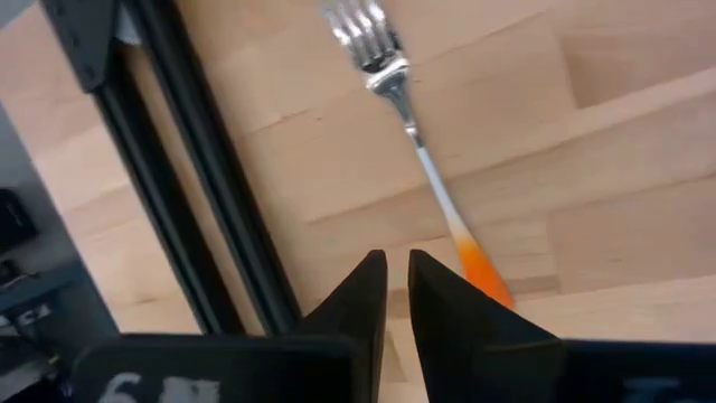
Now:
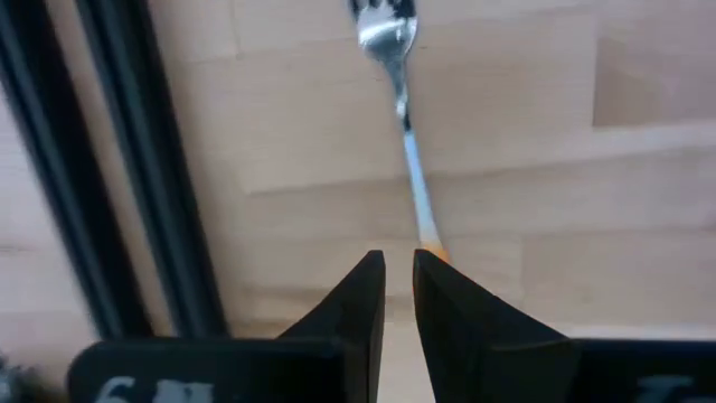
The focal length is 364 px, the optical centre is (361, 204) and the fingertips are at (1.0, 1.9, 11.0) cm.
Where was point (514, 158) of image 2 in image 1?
[516, 148]
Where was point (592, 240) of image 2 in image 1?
[608, 205]
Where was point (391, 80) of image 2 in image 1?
[397, 110]
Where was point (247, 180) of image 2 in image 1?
[305, 212]
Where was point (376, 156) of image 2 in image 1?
[400, 172]
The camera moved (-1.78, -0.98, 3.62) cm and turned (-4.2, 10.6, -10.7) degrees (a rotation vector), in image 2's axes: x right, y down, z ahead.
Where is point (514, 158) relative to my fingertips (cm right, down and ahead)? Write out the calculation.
Match in image 1: (516, 148)
Lens distortion: small
With the camera's turn undone = (516, 148) rotated by (4.2, -10.6, 10.7) degrees = (453, 147)
Disparity in x = 453 - 514 = -61 px
Pixels from centre = 453 - 361 = 92 px
Depth = (focal length * move right - pixels from centre * move ahead) / disparity = (364 * (-1.78) - 92 * 3.62) / (-61) = (-647.92 - 333.04) / (-61) = -980.96 / (-61) = 16.1 cm
Right of the camera = (x - centre x) * depth / focal length = (514 - 361) * 16.1 / 364 = 6.8 cm
Down from the camera = (y - centre y) * depth / focal length = (158 - 204) * 16.1 / 364 = -2.0 cm
Offset = (right, down, depth) - fingertips = (6.8, -2.0, 16.1) - (1.0, 1.9, 11.0) = (5.8, -3.9, 5.1) cm
Between the fingers? no
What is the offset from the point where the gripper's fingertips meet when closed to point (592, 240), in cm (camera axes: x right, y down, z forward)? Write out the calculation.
Match in image 1: (608, 205)
Lens distortion: small
With the camera's turn undone = (608, 205) rotated by (4.2, -10.6, 10.7) degrees = (518, 215)
Disparity in x = 518 - 592 = -74 px
Pixels from centre = 518 - 361 = 157 px
Depth = (focal length * move right - pixels from centre * move ahead) / disparity = (364 * (-1.78) - 157 * 3.62) / (-74) = (-647.92 - 568.34) / (-74) = -1216.26 / (-74) = 16.4 cm
Right of the camera = (x - centre x) * depth / focal length = (592 - 361) * 16.4 / 364 = 10.4 cm
Down from the camera = (y - centre y) * depth / focal length = (240 - 204) * 16.4 / 364 = 1.6 cm
Offset = (right, down, depth) - fingertips = (10.4, 1.6, 16.4) - (1.0, 1.9, 11.0) = (9.4, -0.3, 5.4) cm
Between the fingers? no
